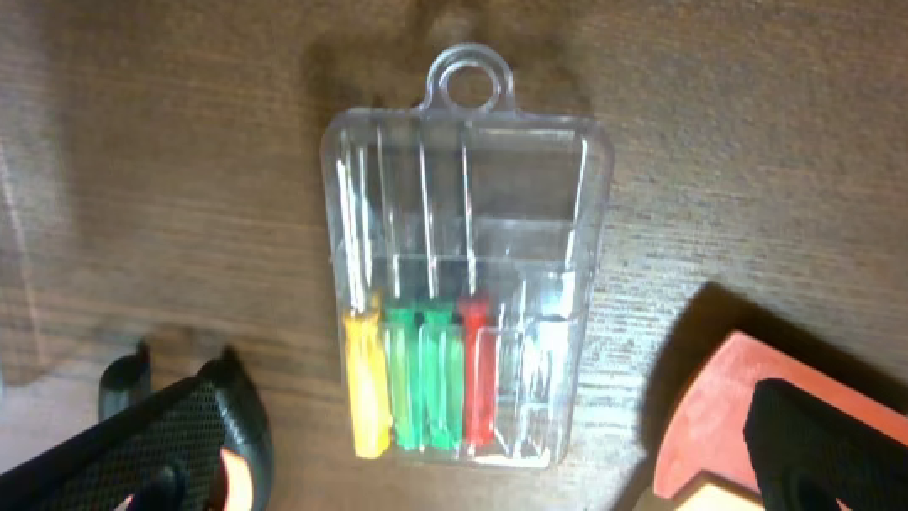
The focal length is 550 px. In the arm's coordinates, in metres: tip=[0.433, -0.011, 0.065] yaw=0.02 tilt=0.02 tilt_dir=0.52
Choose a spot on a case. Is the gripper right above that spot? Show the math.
Case: at (469, 185)
Where the gripper would land: (478, 224)
Offset right in the image ~ -0.003 m
Offset up in the image ~ 0.013 m
Image right, in the arm's axes = (cos(yaw), sin(yaw)) = (cos(0.02), sin(0.02)) = (1.000, 0.020)
Image up, in the arm's axes = (-sin(yaw), cos(yaw)) = (-0.020, 1.000)
Move = offset right * image right + offset up * image up = -0.003 * (1.000, 0.020) + 0.013 * (-0.020, 1.000) = (-0.003, 0.013) m
New position = tip + move = (0.433, -0.011) + (-0.003, 0.013) = (0.430, 0.002) m
Length of the move = sqrt((-0.003)**2 + 0.013**2) = 0.013 m
Lined up (within 0.02 m)? 0.013 < 0.02, so yes
